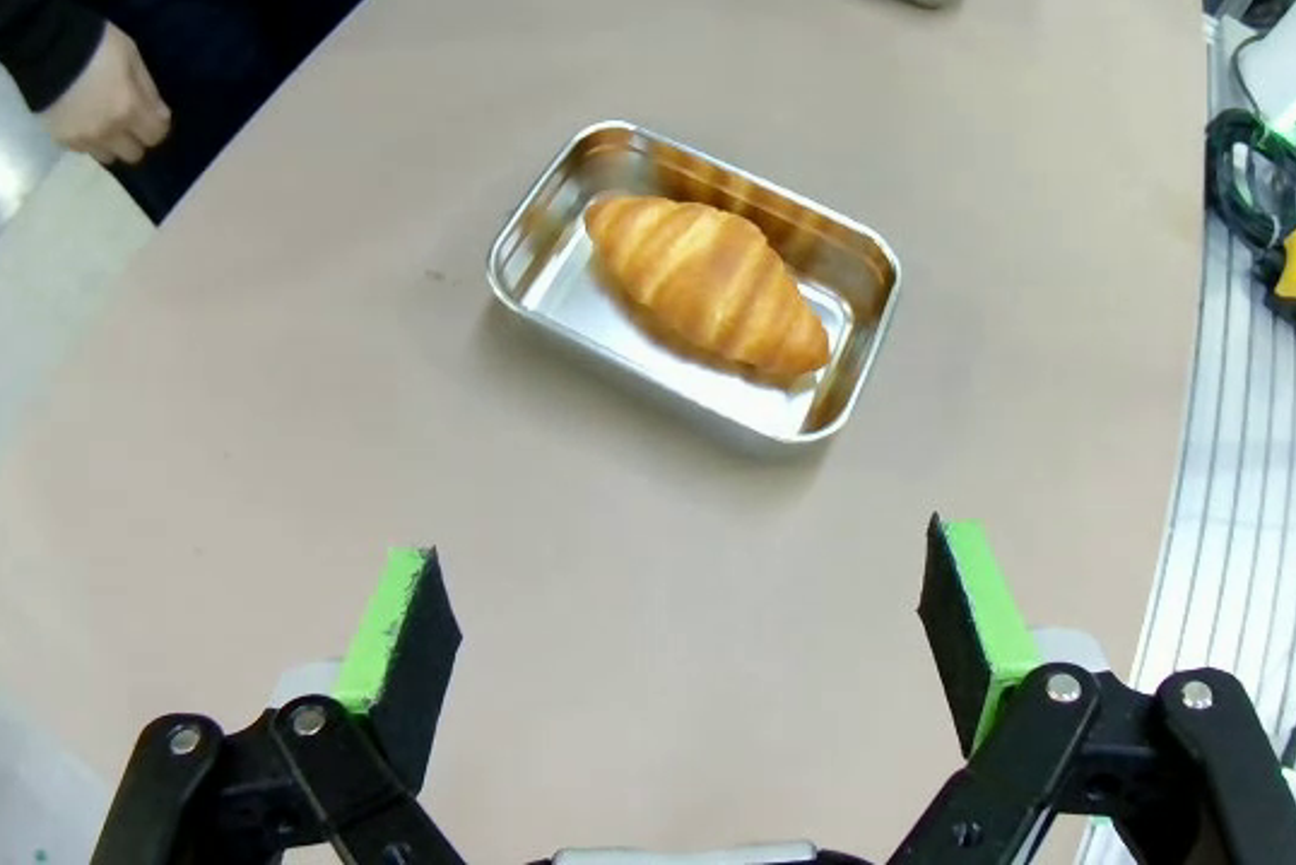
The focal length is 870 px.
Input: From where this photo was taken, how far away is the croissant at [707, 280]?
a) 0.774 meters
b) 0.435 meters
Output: b) 0.435 meters
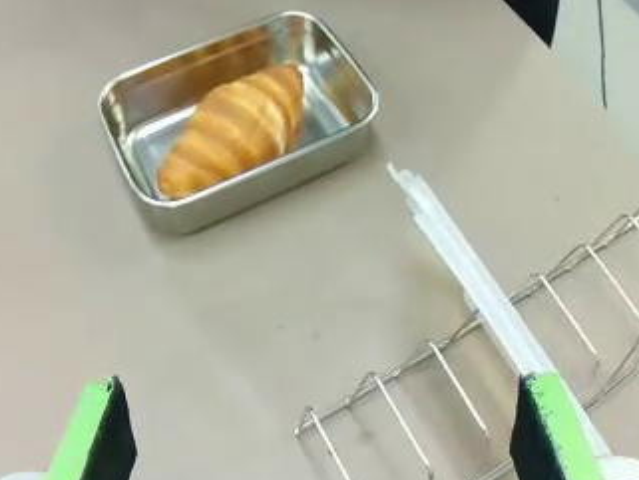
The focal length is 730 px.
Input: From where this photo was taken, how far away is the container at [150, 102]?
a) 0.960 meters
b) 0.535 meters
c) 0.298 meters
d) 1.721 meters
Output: b) 0.535 meters
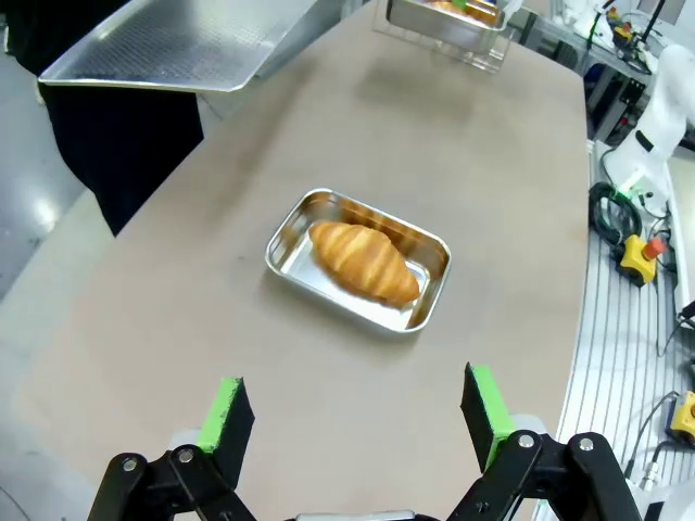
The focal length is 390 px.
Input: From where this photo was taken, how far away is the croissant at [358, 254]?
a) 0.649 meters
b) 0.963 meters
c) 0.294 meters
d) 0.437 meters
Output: d) 0.437 meters
